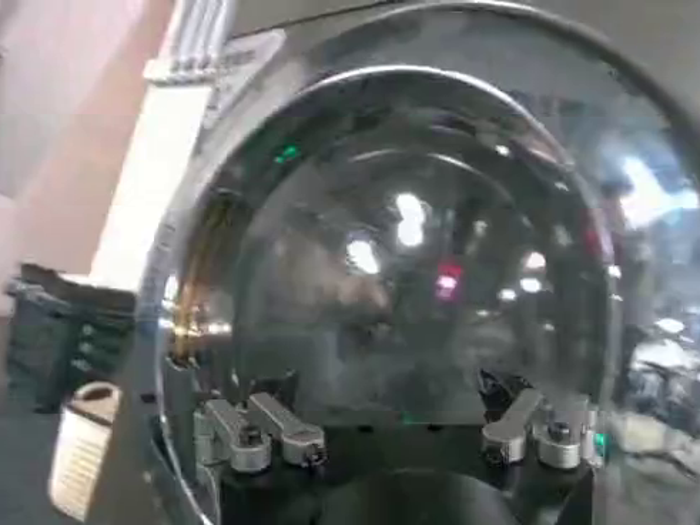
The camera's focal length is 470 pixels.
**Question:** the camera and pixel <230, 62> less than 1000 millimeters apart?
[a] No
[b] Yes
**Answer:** b

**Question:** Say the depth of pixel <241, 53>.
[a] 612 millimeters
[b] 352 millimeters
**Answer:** a

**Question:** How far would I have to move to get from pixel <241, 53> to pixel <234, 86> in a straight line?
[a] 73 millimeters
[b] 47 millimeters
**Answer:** b

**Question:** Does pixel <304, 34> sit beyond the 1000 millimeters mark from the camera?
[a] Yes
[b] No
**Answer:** b

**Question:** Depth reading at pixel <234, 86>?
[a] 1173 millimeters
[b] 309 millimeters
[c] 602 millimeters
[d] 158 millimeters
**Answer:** c

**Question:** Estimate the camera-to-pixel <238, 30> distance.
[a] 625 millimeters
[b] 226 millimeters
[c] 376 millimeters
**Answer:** a

